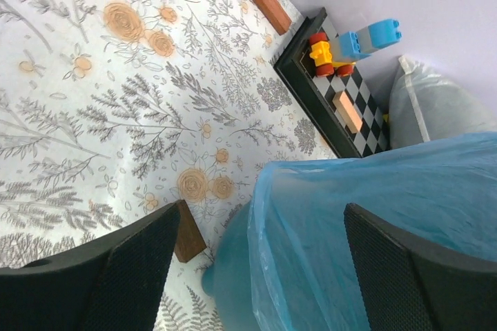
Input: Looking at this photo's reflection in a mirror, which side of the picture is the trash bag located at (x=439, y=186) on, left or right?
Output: left
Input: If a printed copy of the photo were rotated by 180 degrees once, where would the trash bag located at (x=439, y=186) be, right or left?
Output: left
